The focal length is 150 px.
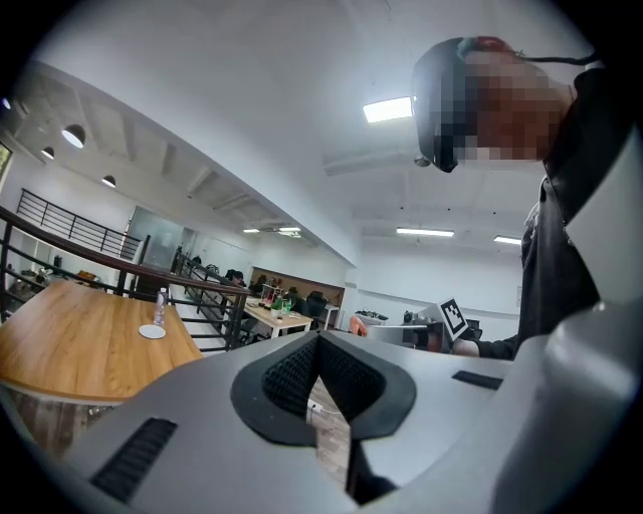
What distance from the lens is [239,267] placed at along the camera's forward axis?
5.53 metres

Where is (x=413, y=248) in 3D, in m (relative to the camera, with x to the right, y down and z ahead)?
(2.378, -0.270, 3.448)

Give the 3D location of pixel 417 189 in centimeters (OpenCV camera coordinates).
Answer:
(167.8, -119.1, 218.3)

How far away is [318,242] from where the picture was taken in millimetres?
2560

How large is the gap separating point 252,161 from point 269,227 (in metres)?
3.62

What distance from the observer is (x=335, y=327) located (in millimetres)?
3879

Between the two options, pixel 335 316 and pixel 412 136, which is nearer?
pixel 412 136

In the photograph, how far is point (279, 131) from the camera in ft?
4.90

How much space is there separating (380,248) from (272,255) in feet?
12.67

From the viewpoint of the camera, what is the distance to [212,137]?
925 millimetres

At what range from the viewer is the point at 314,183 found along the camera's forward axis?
2.17 m

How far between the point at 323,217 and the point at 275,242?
12.513 ft

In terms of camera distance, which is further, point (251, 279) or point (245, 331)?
point (251, 279)

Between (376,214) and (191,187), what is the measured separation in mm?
5475

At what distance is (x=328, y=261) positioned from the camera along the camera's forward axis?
4.62 m

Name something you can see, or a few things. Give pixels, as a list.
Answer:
- clear bottle [160, 304]

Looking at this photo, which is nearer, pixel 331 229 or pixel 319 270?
pixel 331 229

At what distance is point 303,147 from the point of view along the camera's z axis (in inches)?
73.02
